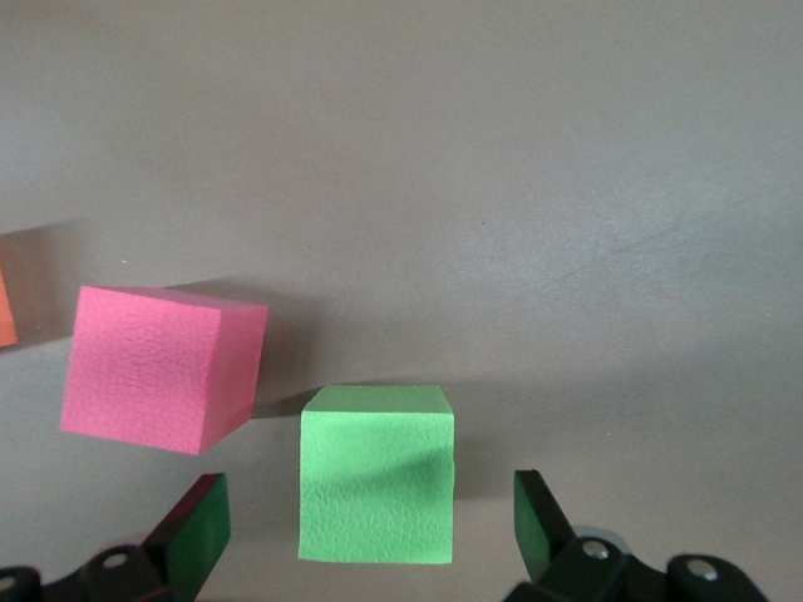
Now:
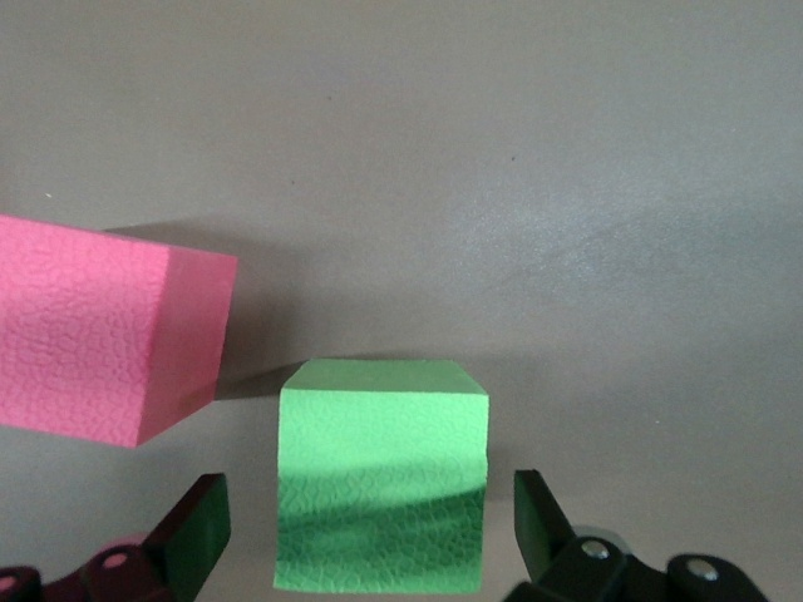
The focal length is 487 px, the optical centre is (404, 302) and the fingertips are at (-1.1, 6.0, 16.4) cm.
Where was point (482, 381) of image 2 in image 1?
[458, 402]
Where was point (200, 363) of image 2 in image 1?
[241, 391]
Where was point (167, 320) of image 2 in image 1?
[219, 360]
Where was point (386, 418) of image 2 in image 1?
[379, 432]
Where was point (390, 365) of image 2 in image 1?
[387, 390]
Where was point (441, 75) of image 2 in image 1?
[425, 158]
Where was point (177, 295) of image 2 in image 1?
[225, 341]
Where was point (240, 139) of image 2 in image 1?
[268, 215]
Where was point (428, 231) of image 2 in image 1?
[417, 282]
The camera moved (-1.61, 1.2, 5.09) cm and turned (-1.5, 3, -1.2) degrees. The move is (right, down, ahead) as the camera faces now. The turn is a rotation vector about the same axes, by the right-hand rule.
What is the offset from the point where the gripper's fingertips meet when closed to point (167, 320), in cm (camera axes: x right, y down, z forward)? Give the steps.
In image 1: (219, 360)
Lens distortion: small
Without the rotation = (219, 360) rotated by (1.5, -3, 1.2) degrees = (189, 344)
Parallax in y = 344 - 320 = 24 px
Pixels from centre = 344 - 302 = 42 px
Depth = (focal length * move down - pixels from centre * move ahead) / parallax = (487 * 1.2 - 42 * 5.09) / 24 = (584.4 - 213.78) / 24 = 370.62 / 24 = 15.4 cm
Right of the camera = (x - centre x) * depth / focal length = (167 - 404) * 15.4 / 487 = -7.5 cm
Down from the camera = (y - centre y) * depth / focal length = (320 - 302) * 15.4 / 487 = 0.6 cm
Offset = (right, down, depth) - fingertips = (-7.5, 0.6, 15.4) - (-1.1, 6.0, 16.4) = (-6.4, -5.4, -1.0) cm
Between the fingers? no
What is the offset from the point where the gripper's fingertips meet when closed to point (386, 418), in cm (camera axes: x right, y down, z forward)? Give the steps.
In image 1: (379, 432)
Lens distortion: small
Without the rotation = (379, 432) rotated by (1.5, -3, 1.2) degrees = (351, 418)
Parallax in x = 351 - 386 = -35 px
Pixels from centre = 351 - 404 = -53 px
Depth = (focal length * move right - pixels from centre * move ahead) / parallax = (487 * (-1.61) - (-53) * 5.09) / (-35) = (-784.07 - (-269.77)) / (-35) = -514.3 / (-35) = 14.7 cm
Right of the camera = (x - centre x) * depth / focal length = (386 - 404) * 14.7 / 487 = -0.5 cm
Down from the camera = (y - centre y) * depth / focal length = (418 - 302) * 14.7 / 487 = 3.5 cm
Offset = (right, down, depth) - fingertips = (-0.5, 3.5, 14.7) - (-1.1, 6.0, 16.4) = (0.6, -2.5, -1.7) cm
Between the fingers? no
